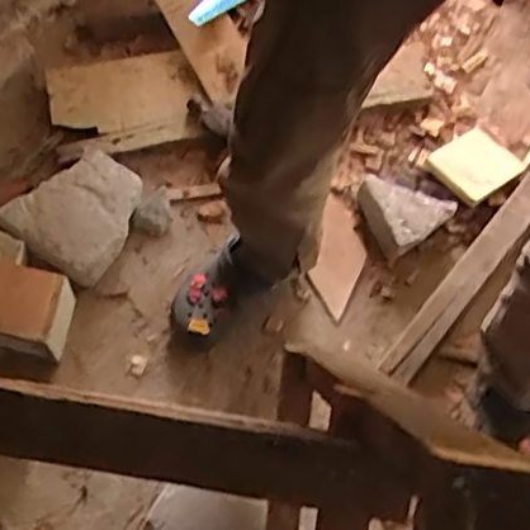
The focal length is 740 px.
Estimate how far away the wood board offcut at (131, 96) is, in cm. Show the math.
Edges: (48, 104), (196, 82)
True span ≈ 26.0 cm
Span in the image = √((196 - 48)² + (104 - 82)²) = 150 px
Depth = focal length · true span / span in the image = 740 · 26.0 / 150 = 128.3 cm
